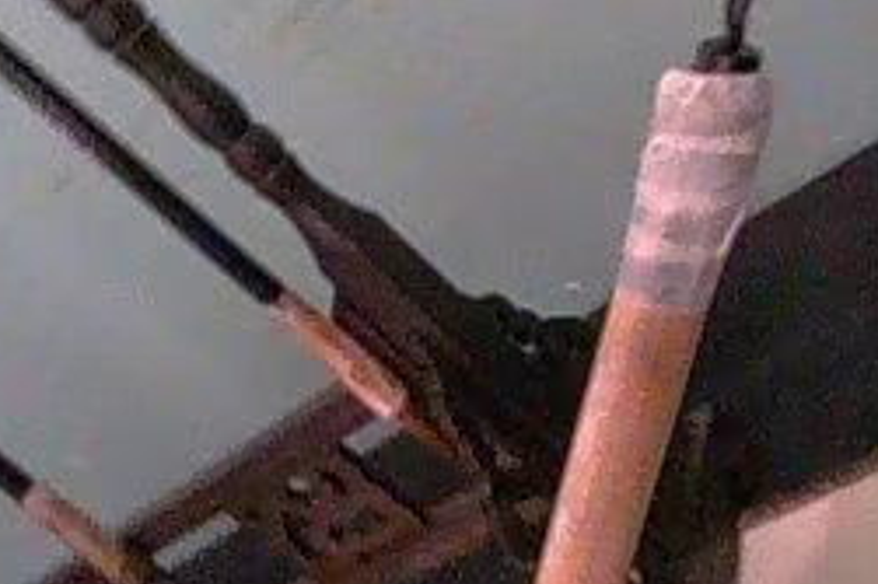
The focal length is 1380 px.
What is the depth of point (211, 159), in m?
0.54
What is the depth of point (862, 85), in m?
0.45
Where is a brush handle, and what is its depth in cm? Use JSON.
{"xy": [708, 127], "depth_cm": 17.4}
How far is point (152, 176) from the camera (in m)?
0.30
